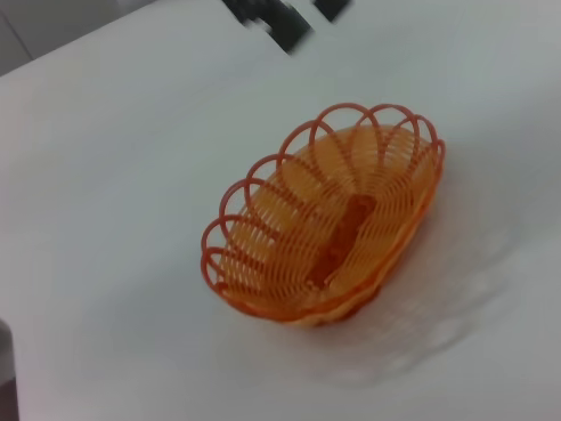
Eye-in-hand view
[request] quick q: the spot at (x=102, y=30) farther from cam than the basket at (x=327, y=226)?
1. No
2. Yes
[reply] 2
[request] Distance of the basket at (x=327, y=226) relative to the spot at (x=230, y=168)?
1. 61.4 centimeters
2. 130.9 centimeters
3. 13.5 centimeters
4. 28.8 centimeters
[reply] 3
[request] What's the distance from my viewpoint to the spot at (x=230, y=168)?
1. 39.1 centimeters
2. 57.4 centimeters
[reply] 2
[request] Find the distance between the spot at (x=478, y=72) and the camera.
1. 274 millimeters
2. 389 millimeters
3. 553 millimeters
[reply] 3
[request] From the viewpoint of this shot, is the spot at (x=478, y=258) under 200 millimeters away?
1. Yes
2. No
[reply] 2
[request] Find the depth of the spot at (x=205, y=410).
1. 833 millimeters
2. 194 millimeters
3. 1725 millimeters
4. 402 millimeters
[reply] 4
